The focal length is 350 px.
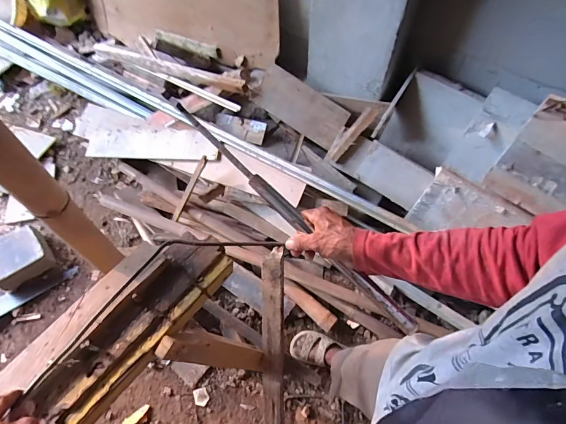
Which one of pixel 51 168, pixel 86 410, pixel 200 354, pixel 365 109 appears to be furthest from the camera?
pixel 51 168

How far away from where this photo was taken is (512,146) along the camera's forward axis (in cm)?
118.9

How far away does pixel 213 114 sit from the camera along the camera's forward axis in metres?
1.73

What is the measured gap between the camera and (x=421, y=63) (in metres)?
1.32

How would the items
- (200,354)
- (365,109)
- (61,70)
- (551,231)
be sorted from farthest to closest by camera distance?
(61,70)
(365,109)
(200,354)
(551,231)

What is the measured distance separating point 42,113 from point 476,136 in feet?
7.75

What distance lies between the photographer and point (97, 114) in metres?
1.86

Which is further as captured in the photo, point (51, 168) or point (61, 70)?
point (61, 70)

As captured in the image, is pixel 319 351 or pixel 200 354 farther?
pixel 319 351

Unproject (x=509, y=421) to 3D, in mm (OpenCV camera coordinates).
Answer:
(72, 66, 109)

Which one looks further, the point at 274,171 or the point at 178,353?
the point at 274,171

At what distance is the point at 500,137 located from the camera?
4.339ft

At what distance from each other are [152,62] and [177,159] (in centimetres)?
70.5

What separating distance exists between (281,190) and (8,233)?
1.22m

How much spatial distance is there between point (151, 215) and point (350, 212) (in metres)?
0.86

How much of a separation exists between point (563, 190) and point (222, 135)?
4.244 feet

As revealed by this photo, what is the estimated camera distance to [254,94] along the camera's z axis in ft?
5.38

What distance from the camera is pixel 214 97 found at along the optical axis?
1652 mm

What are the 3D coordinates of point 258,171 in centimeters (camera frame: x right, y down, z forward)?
(-10.4, -17.4, 148.0)

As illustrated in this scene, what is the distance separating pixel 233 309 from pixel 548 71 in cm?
146.8

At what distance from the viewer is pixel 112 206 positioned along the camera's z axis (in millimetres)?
1543

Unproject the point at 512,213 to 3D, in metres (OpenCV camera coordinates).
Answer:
(0.823, 0.005, 1.229)

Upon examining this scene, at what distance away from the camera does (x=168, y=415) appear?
126.7 centimetres
